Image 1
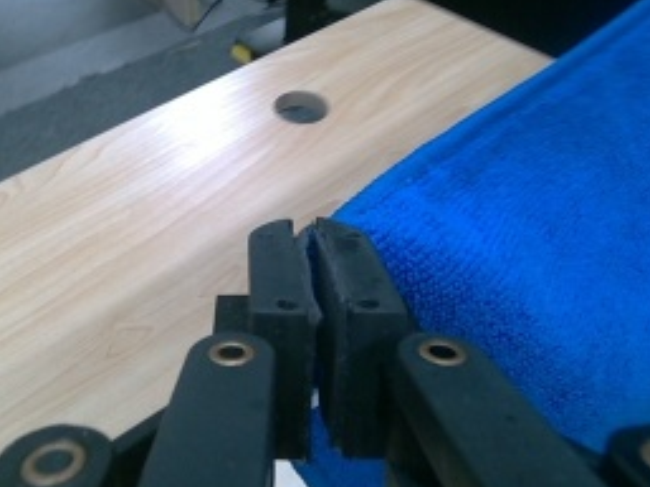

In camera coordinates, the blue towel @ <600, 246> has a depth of 15.8 centimeters.
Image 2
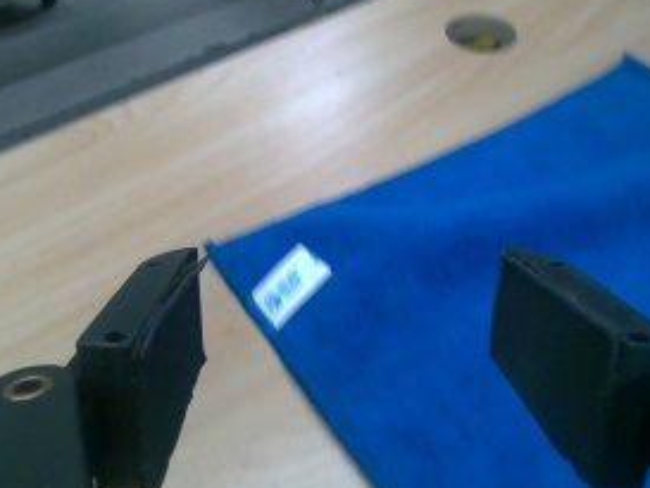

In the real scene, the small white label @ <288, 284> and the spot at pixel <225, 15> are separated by 147.5 centimeters, point to point.
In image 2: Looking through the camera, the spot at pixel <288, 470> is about 18.9 centimeters away.
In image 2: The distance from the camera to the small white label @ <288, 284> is 23.4 centimeters.
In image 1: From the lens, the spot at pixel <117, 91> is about 140.6 centimeters away.
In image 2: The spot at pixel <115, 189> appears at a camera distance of 28.0 centimeters.
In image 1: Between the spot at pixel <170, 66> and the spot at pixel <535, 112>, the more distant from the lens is the spot at pixel <170, 66>.
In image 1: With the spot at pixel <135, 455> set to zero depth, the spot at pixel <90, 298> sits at 27.7 centimeters.
